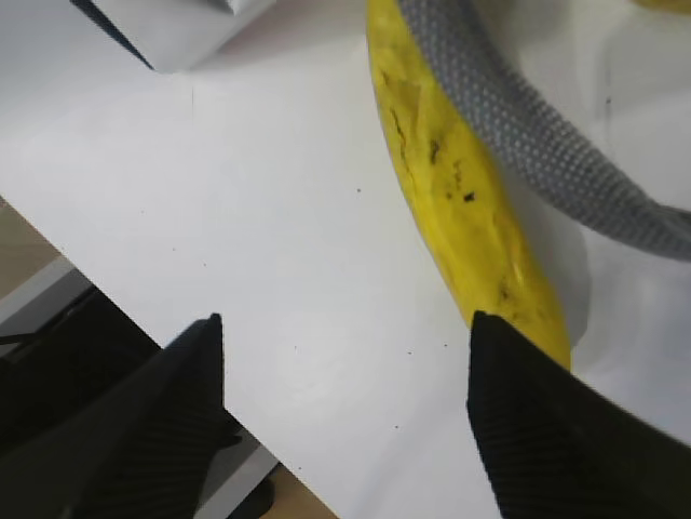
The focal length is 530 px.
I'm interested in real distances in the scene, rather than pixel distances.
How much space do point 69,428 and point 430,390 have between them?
0.200 m

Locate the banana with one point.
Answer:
[464,194]

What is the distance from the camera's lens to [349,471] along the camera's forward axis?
0.273 meters

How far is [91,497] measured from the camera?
0.060 metres

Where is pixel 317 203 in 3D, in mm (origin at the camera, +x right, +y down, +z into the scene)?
(-14, -17, 247)

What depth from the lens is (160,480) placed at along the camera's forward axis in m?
0.083

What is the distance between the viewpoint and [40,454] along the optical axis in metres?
0.069

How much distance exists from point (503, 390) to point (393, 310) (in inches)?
6.02

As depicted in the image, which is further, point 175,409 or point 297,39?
point 297,39

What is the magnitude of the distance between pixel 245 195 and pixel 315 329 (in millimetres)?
74

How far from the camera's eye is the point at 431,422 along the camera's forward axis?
258 millimetres

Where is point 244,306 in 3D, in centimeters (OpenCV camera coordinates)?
(-5.2, 3.4, 26.7)

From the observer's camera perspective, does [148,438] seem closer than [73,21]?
Yes

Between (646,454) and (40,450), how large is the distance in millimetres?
79

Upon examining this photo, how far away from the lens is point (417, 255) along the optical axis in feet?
0.797

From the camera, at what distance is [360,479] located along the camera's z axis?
0.273 metres

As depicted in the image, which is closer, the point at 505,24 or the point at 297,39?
the point at 505,24

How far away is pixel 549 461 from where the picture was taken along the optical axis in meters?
0.079
